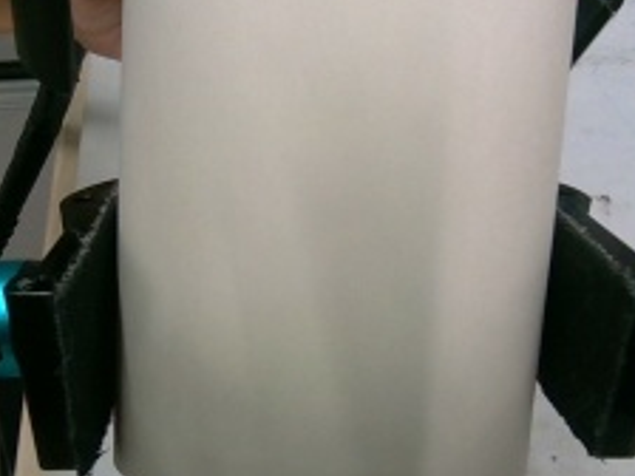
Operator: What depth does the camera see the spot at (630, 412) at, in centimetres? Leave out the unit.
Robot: 8.4
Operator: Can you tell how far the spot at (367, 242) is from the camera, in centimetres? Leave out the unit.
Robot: 7.4
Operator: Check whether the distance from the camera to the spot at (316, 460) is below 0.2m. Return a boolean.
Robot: True
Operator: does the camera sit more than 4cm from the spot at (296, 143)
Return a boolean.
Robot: True
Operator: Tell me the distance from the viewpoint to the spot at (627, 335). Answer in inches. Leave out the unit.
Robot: 3.1
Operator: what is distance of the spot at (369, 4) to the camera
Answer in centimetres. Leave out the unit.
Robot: 7.0
